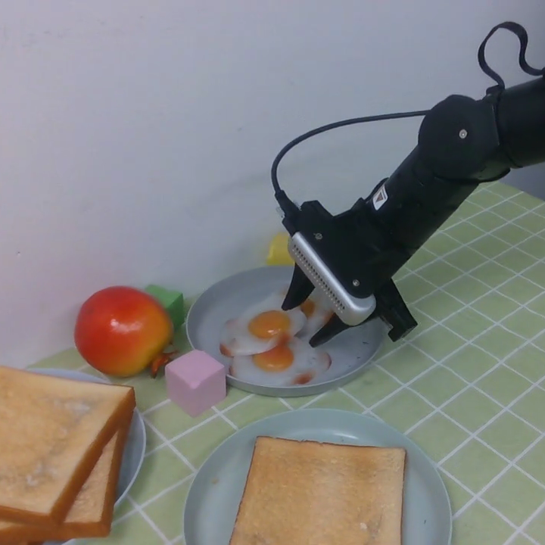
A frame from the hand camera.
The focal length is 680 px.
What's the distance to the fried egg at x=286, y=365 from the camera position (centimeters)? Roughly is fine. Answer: Approx. 64 cm
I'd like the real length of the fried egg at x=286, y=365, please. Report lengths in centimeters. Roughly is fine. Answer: Approx. 9 cm
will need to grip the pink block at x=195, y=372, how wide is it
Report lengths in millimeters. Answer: Approx. 51 mm
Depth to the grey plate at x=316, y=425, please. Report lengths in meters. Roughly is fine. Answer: Approx. 0.58 m
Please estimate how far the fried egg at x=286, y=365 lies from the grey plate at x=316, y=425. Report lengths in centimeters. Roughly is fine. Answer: Approx. 8 cm
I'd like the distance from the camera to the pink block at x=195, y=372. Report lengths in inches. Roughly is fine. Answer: Approx. 22 in
